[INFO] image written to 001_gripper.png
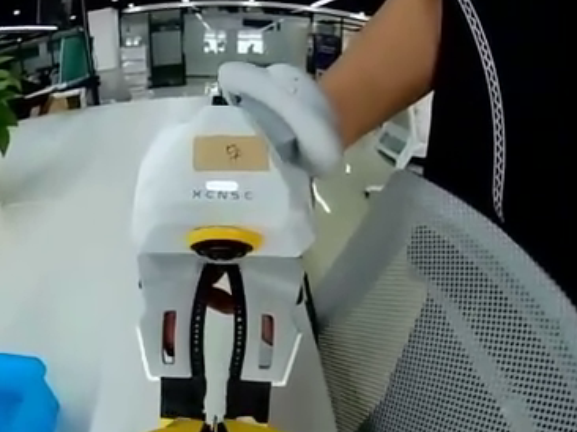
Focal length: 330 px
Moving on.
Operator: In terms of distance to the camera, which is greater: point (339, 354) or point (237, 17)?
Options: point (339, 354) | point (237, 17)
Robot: point (237, 17)
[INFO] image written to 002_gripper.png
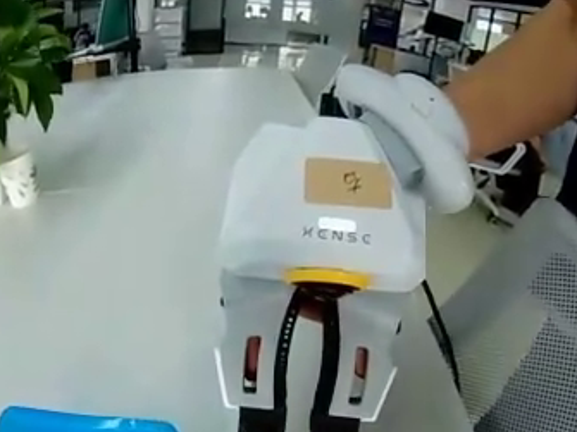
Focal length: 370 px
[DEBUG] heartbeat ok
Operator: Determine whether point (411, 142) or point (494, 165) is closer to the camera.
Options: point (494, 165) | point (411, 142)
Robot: point (411, 142)
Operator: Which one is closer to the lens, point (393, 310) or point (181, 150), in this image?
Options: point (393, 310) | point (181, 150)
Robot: point (393, 310)
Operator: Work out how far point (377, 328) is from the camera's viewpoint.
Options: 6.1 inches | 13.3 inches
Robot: 6.1 inches
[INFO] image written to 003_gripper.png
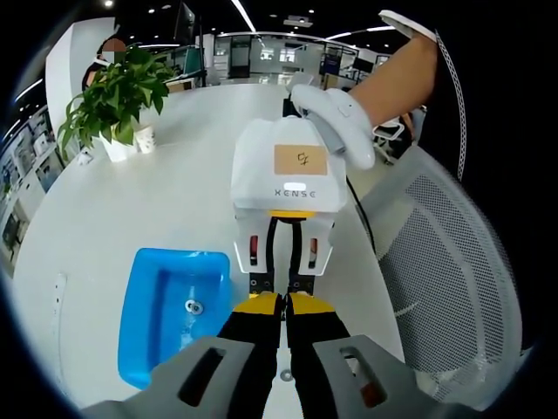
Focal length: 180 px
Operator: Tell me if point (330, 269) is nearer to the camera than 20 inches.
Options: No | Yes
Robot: Yes
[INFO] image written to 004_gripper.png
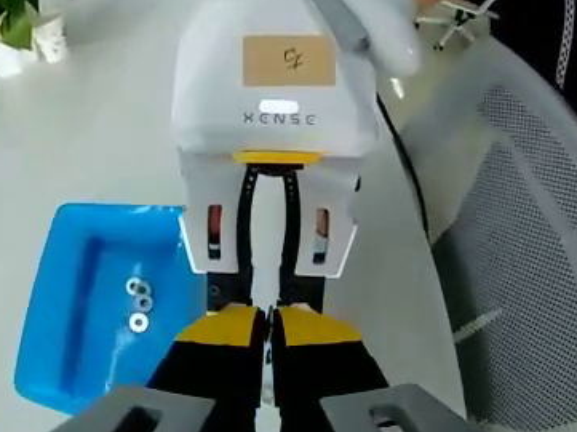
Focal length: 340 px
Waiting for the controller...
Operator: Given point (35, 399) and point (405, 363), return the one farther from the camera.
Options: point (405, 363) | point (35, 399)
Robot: point (405, 363)
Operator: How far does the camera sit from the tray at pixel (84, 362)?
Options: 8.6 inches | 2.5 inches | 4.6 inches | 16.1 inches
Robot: 8.6 inches
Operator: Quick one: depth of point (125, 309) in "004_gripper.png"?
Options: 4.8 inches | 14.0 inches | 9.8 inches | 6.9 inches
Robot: 9.8 inches
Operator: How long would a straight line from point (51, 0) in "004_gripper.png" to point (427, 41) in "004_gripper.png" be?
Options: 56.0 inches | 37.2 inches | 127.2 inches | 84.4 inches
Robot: 84.4 inches
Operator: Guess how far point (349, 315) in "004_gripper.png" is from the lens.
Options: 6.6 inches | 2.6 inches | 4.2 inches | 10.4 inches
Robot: 10.4 inches
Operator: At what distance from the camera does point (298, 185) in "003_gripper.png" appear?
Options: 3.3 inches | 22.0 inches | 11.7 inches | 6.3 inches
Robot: 3.3 inches
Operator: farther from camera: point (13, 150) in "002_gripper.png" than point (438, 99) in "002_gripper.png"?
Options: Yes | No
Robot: Yes
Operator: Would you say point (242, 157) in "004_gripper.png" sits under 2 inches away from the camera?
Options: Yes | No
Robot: No
